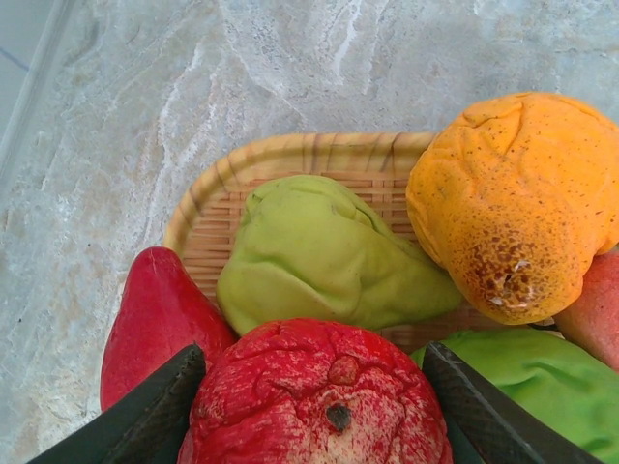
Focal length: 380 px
Q: Tell me the distance from the viewpoint to the red fruit at pixel (315, 396).
A: 73 millimetres
Q: Can you tell me whether pixel (194, 381) or the tray at pixel (290, 149) is closer to the camera?
A: pixel (194, 381)
Q: Does pixel (281, 285) lie beyond 52 millimetres of the camera? Write 1 for yes and 0 for no.
A: 1
Q: What depth does the camera see pixel (227, 61) at?
A: 205 millimetres
Q: Which object, pixel (544, 314) or pixel (257, 82), has more distance to the camera?
A: pixel (257, 82)
